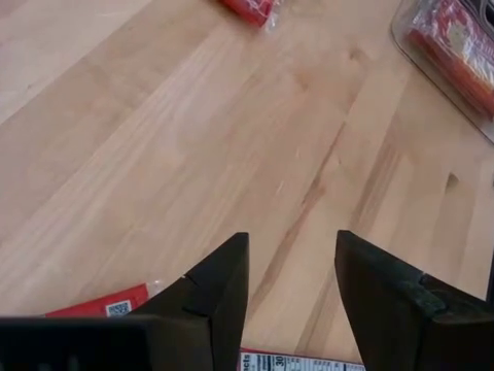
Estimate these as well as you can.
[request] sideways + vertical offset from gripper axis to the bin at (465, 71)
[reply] right by 220 millimeters, then up by 53 millimeters
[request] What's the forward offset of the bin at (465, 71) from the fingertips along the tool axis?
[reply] 301 millimeters
